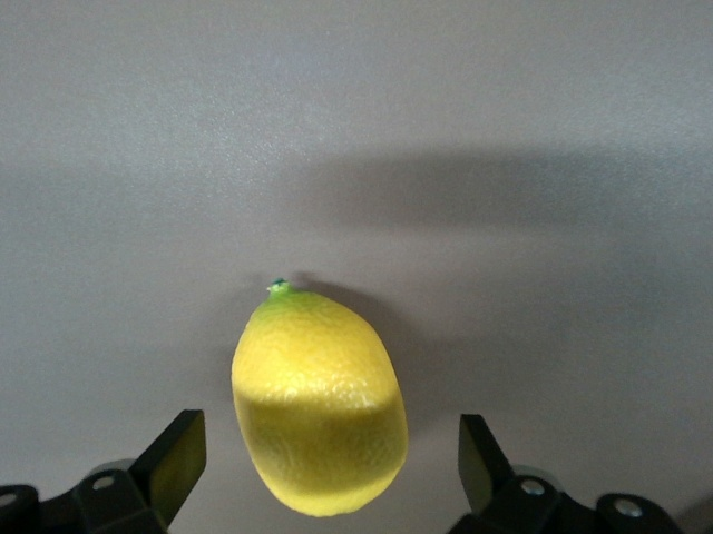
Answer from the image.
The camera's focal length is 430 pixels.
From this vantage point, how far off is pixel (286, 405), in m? 0.143 m.
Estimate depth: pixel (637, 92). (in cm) 16.6 cm.
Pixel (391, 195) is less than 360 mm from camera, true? Yes.
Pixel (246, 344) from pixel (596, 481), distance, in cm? 18.1 cm.
